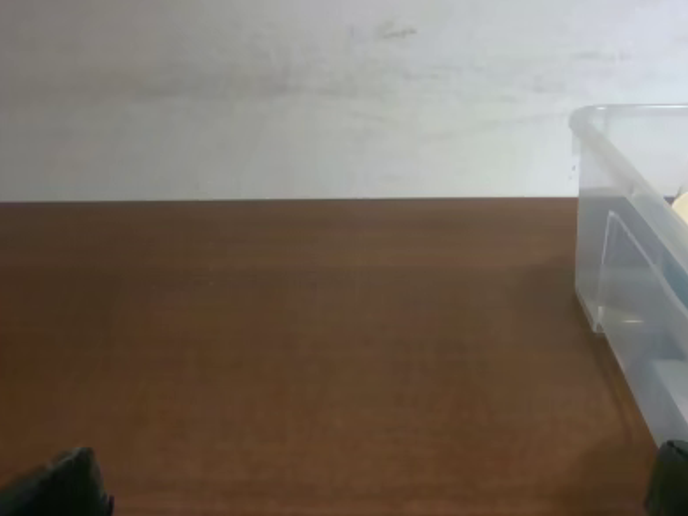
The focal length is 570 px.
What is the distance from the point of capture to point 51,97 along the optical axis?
0.63 m

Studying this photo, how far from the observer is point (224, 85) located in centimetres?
60.0

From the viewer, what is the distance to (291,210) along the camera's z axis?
0.62m

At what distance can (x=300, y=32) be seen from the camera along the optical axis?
1.856 ft

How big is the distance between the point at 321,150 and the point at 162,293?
0.23 metres

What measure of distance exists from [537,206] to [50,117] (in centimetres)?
53.2

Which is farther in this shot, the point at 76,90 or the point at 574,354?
the point at 76,90

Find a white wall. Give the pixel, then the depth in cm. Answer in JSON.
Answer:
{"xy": [259, 60], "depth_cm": 58.4}

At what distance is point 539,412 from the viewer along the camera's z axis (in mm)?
332

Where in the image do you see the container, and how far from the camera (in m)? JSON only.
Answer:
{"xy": [646, 289], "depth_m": 0.285}

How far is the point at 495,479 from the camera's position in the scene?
0.29m

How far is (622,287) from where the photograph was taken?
0.33 metres

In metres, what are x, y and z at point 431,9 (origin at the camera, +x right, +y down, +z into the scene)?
(0.084, -0.234, 0.540)

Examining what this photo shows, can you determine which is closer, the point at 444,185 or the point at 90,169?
the point at 444,185

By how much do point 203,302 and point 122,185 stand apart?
0.27m

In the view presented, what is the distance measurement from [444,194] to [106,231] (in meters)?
0.36

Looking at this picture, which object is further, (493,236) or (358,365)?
(493,236)

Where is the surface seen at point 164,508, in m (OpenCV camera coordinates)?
(-0.092, 0.129, 0.298)

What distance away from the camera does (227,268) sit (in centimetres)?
52.0
